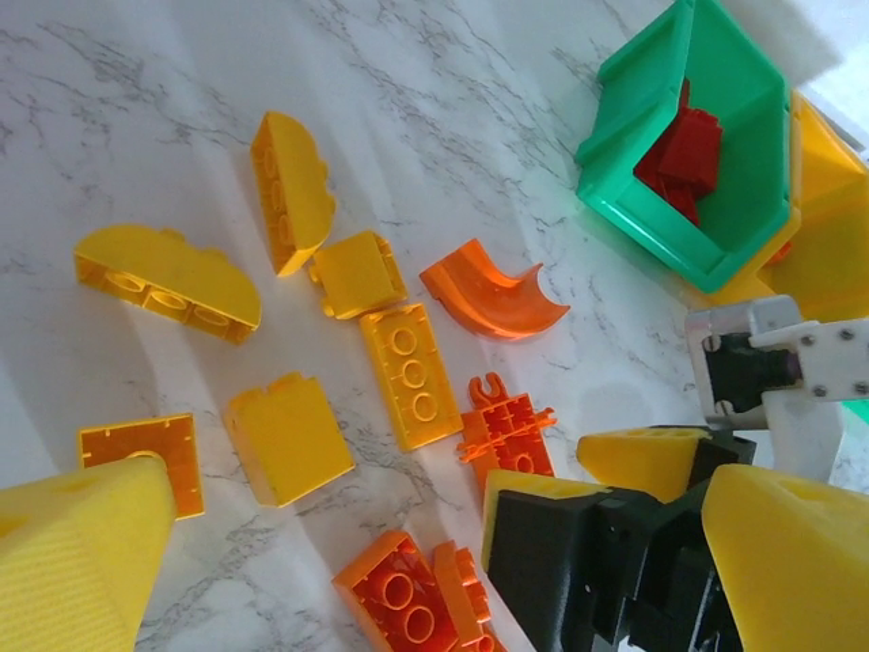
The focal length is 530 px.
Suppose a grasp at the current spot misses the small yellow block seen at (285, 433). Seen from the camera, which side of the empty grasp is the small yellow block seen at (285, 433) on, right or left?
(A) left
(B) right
(A)
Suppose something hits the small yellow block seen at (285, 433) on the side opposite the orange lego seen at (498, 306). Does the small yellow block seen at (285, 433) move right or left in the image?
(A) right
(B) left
(A)
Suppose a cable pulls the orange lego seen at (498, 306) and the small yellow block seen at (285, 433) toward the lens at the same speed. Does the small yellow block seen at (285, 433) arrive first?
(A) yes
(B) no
(A)
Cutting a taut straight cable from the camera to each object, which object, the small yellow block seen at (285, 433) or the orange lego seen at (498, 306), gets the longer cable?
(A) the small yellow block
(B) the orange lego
(B)
